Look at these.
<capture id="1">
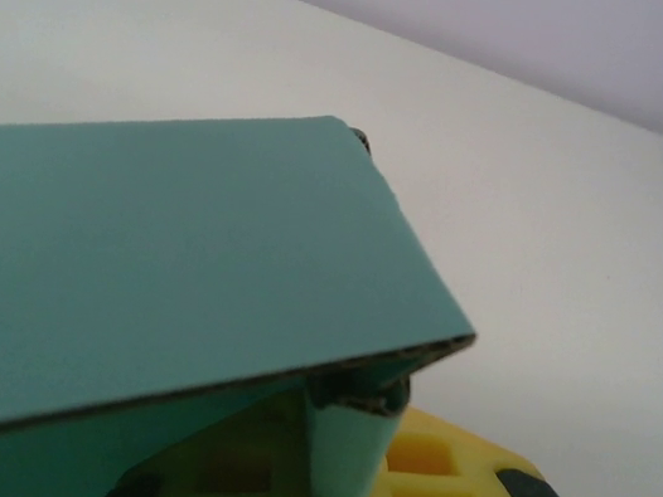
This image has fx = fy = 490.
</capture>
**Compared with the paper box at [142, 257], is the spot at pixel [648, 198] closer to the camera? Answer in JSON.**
{"value": false}

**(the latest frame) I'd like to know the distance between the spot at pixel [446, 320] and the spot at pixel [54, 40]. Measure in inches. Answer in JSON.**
{"value_in": 13}

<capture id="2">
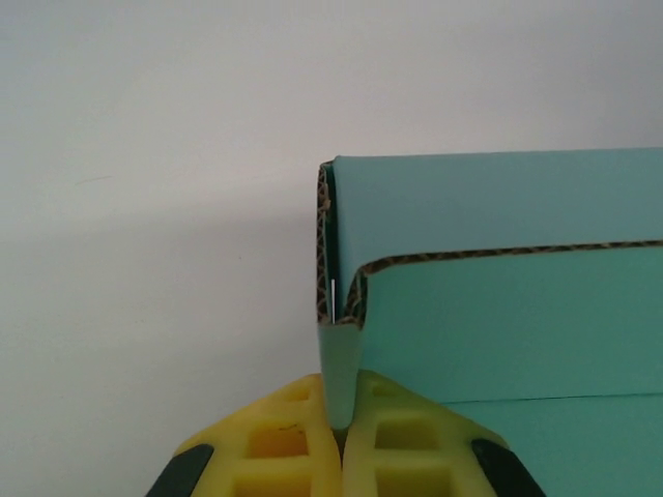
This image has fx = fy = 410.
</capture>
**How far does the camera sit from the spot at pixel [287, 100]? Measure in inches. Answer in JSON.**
{"value_in": 10}

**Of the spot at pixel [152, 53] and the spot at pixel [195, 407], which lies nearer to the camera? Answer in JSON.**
{"value": "spot at pixel [195, 407]"}

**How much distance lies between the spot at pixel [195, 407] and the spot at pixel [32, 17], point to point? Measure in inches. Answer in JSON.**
{"value_in": 13}

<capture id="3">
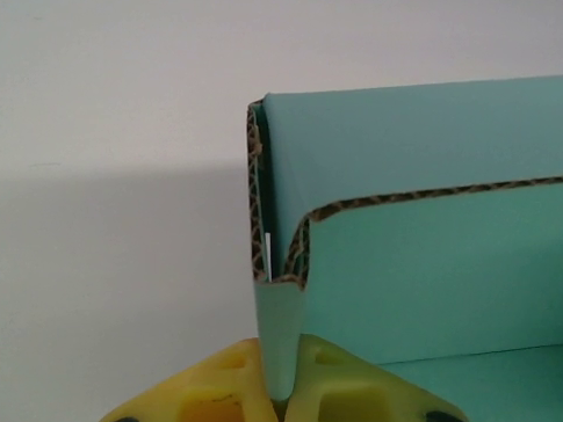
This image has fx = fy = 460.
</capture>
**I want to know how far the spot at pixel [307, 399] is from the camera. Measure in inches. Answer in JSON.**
{"value_in": 3}

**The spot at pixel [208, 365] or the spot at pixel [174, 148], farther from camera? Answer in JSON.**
{"value": "spot at pixel [174, 148]"}

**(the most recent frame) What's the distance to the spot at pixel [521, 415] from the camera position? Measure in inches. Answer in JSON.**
{"value_in": 7}

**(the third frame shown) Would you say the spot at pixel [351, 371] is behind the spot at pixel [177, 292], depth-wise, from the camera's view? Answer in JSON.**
{"value": false}

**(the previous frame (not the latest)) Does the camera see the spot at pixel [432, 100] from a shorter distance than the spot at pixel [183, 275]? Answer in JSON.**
{"value": false}

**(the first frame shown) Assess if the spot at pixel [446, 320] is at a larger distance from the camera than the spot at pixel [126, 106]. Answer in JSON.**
{"value": false}

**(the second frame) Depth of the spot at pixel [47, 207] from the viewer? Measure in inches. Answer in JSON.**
{"value_in": 8}

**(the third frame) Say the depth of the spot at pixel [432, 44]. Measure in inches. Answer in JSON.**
{"value_in": 19}

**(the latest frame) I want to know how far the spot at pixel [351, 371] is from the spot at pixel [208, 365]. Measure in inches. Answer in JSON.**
{"value_in": 1}

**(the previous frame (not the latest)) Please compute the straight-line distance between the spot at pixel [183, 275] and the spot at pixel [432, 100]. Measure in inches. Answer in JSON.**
{"value_in": 7}

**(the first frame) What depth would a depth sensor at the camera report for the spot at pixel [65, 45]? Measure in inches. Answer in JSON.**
{"value_in": 12}

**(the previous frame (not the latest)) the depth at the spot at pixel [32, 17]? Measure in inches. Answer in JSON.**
{"value_in": 12}

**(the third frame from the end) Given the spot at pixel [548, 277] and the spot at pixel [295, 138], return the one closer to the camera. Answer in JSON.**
{"value": "spot at pixel [295, 138]"}

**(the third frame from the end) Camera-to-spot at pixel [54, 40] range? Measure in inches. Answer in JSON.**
{"value_in": 12}

